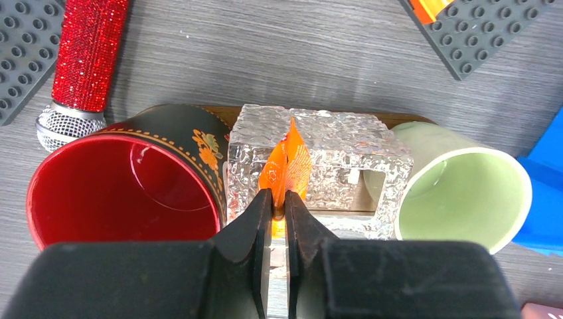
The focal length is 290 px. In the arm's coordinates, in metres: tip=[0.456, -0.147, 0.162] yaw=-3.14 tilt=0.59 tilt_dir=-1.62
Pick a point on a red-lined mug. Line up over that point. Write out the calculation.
Red-lined mug: at (127, 185)
Spot straight below the gripper: (272, 139)
Error right in the picture: about -0.122 m
Error up in the picture: about -0.030 m
Picture right, in the arm's axes = (cos(yaw), sin(yaw)) = (cos(-3.14), sin(-3.14)) = (-1.000, -0.002)
Picture up, in the arm's axes = (-sin(yaw), cos(yaw)) = (0.002, -1.000)
Move = error right * picture right + error up * picture up = -0.122 * (-1.000, -0.002) + (-0.030) * (0.002, -1.000) = (0.122, 0.030) m
Target = tip + move = (0.456, -0.147) + (0.122, 0.030) = (0.578, -0.117) m
Length of the move = sqrt(0.122^2 + 0.030^2) = 0.126 m
Lined up before the move (within 0.02 m)? 0.126 >= 0.02, so no
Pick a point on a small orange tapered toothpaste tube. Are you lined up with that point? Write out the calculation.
Small orange tapered toothpaste tube: at (288, 169)
Spot straight below the gripper: (272, 139)
Error right in the picture: about 0.007 m
Error up in the picture: about 0.016 m, after correcting for the viewing angle (in raw pixels, the point is below the landing spot)
Picture right, in the arm's axes = (cos(yaw), sin(yaw)) = (cos(-3.14), sin(-3.14)) = (-1.000, -0.002)
Picture up, in the arm's axes = (-sin(yaw), cos(yaw)) = (0.002, -1.000)
Move = error right * picture right + error up * picture up = 0.007 * (-1.000, -0.002) + 0.016 * (0.002, -1.000) = (-0.007, -0.016) m
Target = tip + move = (0.456, -0.147) + (-0.007, -0.016) = (0.449, -0.163) m
Length of the move = sqrt((-0.007)^2 + (-0.016)^2) = 0.017 m
Lined up (within 0.02 m)? 0.017 < 0.02, so yes
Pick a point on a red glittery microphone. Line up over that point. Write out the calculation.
Red glittery microphone: at (71, 119)
Spot straight below the gripper: (272, 139)
Error right in the picture: about -0.162 m
Error up in the picture: about 0.026 m
Picture right, in the arm's axes = (cos(yaw), sin(yaw)) = (cos(-3.14), sin(-3.14)) = (-1.000, -0.002)
Picture up, in the arm's axes = (-sin(yaw), cos(yaw)) = (0.002, -1.000)
Move = error right * picture right + error up * picture up = -0.162 * (-1.000, -0.002) + 0.026 * (0.002, -1.000) = (0.162, -0.026) m
Target = tip + move = (0.456, -0.147) + (0.162, -0.026) = (0.618, -0.173) m
Length of the move = sqrt(0.162^2 + (-0.026)^2) = 0.164 m
Lined up before the move (within 0.02 m)? 0.164 >= 0.02, so no
